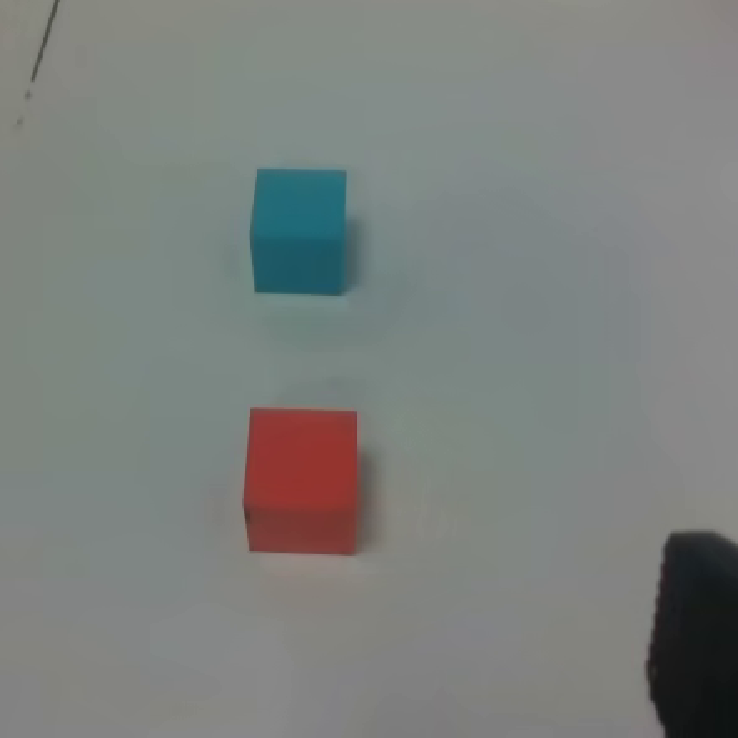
1. A curtain is lowered over the photo from its top edge. Which of the teal-blue cube at 299,204 or the red block at 299,496 gets covered first?
The teal-blue cube.
2. Turn the image upside down: which of the teal-blue cube at 299,204 or the red block at 299,496 would now appear lower?
The teal-blue cube.
